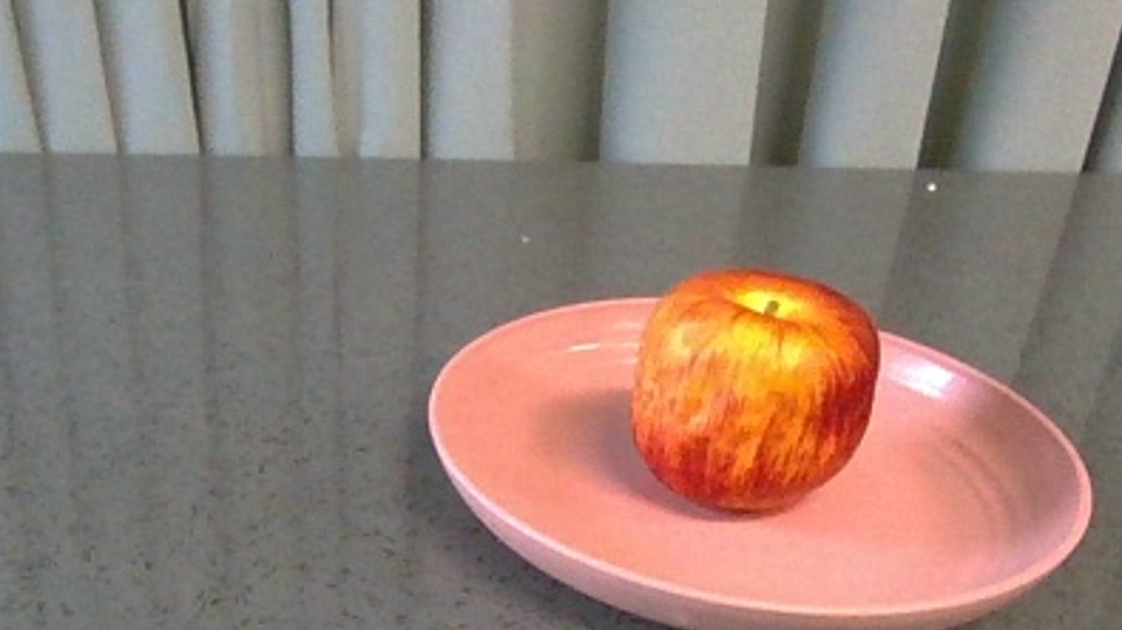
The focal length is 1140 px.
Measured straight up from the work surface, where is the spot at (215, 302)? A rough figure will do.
Its height is 0 cm.

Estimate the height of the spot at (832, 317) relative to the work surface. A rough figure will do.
Its height is 7 cm.

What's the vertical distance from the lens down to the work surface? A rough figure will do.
It's 18 cm up.

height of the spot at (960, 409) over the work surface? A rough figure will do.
It's 2 cm up.

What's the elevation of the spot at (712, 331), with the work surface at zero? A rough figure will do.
It's 6 cm up.

